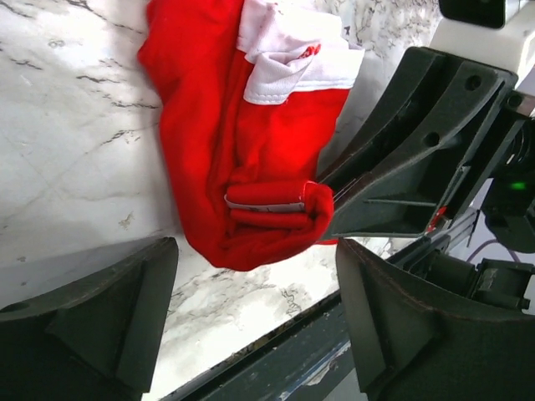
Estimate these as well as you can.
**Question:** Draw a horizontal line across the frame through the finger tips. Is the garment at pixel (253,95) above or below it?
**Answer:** above

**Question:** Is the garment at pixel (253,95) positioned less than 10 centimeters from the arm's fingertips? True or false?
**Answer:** true

